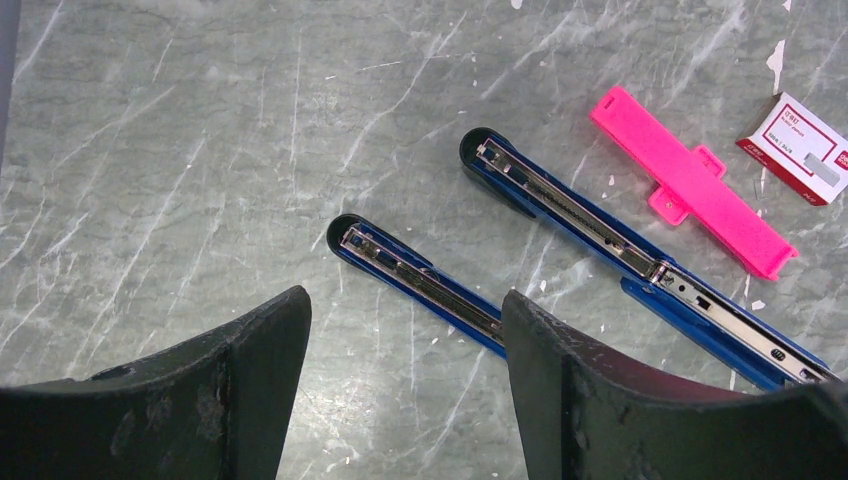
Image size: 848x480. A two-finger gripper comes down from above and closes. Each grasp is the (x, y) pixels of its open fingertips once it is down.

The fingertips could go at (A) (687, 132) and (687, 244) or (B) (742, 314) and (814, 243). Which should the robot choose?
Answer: A

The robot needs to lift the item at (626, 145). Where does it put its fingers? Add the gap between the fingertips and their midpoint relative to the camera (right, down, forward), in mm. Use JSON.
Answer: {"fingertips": [[646, 229], [719, 146]], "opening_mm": 73, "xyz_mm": [169, -36, 279]}

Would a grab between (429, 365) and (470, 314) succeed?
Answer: No

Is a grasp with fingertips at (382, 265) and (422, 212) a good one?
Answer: No

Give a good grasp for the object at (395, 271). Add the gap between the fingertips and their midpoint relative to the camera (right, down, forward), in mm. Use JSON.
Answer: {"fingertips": [[398, 307], [435, 243]], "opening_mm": 47, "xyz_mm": [-4, 21, 278]}

